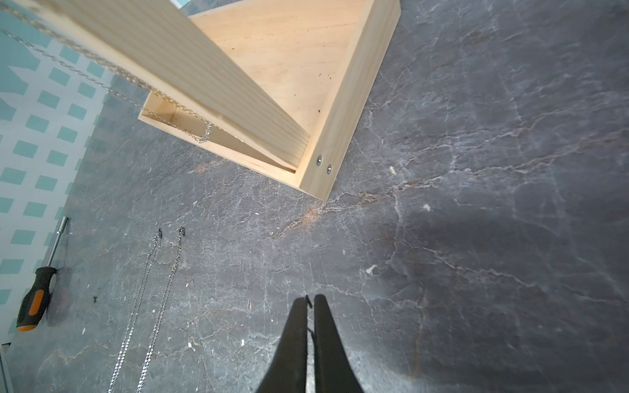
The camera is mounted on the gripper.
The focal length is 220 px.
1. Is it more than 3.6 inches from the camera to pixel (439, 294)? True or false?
True.
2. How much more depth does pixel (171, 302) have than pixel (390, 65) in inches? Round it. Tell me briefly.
Close to 2 inches.
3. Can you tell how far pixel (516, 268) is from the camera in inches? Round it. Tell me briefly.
About 4 inches.
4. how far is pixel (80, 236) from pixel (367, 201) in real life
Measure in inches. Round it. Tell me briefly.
Somewhere around 21 inches.
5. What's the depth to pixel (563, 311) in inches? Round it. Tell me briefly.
Roughly 4 inches.
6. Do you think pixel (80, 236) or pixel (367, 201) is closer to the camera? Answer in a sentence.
Pretty sure it's pixel (367, 201).
